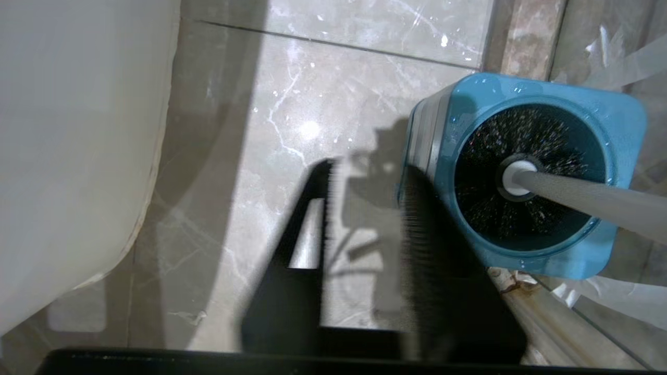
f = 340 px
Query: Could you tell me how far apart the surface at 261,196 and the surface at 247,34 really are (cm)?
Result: 15.7 centimeters
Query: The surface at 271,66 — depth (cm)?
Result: 31.6 centimeters
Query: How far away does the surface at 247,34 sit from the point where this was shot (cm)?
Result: 31.1 centimeters
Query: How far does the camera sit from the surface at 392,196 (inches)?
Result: 13.3 inches
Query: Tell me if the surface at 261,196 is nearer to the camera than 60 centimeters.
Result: yes
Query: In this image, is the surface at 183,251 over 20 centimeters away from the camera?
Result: yes
